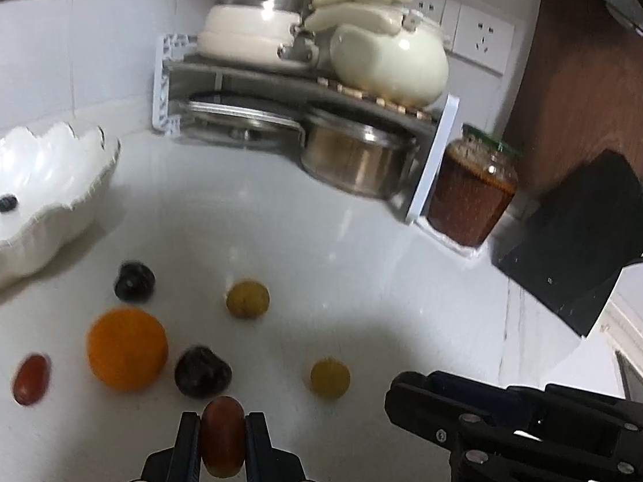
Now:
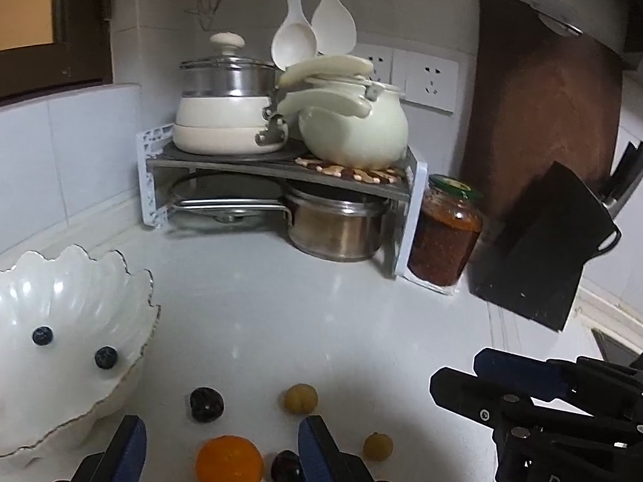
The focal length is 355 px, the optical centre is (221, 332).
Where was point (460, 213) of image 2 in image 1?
[492, 167]
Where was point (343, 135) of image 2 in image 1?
[372, 59]
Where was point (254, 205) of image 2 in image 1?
[267, 118]
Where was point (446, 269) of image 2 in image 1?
[469, 227]
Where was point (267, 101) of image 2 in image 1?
[297, 18]
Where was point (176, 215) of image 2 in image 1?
[190, 127]
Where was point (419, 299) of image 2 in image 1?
[433, 254]
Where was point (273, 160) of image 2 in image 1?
[293, 74]
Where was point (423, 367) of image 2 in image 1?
[417, 312]
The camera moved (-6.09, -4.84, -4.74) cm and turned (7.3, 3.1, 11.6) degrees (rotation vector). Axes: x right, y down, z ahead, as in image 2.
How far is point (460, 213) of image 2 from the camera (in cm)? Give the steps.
Match in image 1: (492, 167)
Lens distortion: too large to triangulate
Depth by eye ~ 35.9 cm
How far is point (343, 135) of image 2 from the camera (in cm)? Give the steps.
Match in image 1: (372, 59)
Lens distortion: too large to triangulate
Depth by eye ~ 37.6 cm
